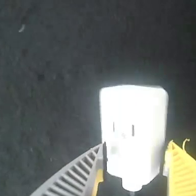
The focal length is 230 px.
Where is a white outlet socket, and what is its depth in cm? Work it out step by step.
Location: (133, 119)
Endpoints: (101, 138), (164, 138)
Span in pixels = 164 - 101 = 63 px
Actual span ≈ 3.5 cm
Depth = focal length · actual span / span in pixels = 230 · 3.5 / 63 = 12.8 cm
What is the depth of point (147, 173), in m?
0.125
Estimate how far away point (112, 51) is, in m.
0.132
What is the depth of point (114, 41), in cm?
13.1
